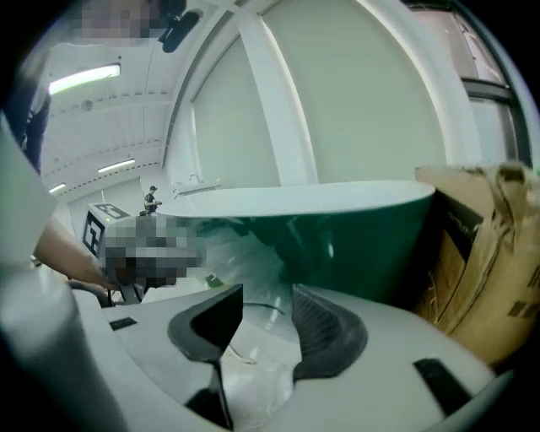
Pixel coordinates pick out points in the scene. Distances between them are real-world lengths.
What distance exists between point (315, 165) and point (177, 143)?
8.856 feet

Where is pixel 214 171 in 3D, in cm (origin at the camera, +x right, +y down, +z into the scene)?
(-74.8, -61.5, 157.6)

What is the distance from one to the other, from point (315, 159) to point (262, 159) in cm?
44.8

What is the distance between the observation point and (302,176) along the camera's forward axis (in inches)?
28.80

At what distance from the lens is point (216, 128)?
1.289 m

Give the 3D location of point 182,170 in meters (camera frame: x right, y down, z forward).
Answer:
(-1.715, -0.929, 2.120)

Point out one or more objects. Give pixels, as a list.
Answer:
- bathtub [337,223]
- cardboard box [486,253]

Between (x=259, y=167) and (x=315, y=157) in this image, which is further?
(x=259, y=167)

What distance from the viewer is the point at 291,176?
0.779m

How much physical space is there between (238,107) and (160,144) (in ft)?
10.685

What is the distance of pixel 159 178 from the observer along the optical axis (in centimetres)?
350.9

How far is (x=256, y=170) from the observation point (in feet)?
3.645

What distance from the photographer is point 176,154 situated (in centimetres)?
218.1

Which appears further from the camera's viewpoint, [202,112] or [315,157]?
[202,112]

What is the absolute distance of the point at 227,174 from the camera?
140.8 centimetres

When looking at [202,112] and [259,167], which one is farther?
[202,112]

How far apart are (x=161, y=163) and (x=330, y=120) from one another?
5088 mm

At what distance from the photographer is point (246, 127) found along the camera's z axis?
3.331ft
